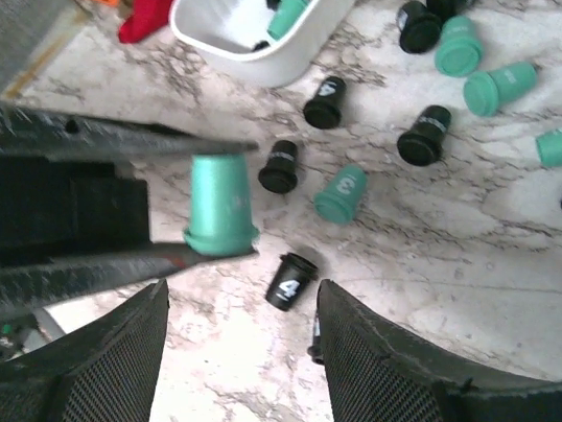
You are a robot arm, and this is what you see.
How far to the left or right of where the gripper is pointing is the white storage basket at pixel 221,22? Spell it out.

left three centimetres

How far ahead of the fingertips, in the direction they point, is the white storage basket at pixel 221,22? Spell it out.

forty-two centimetres

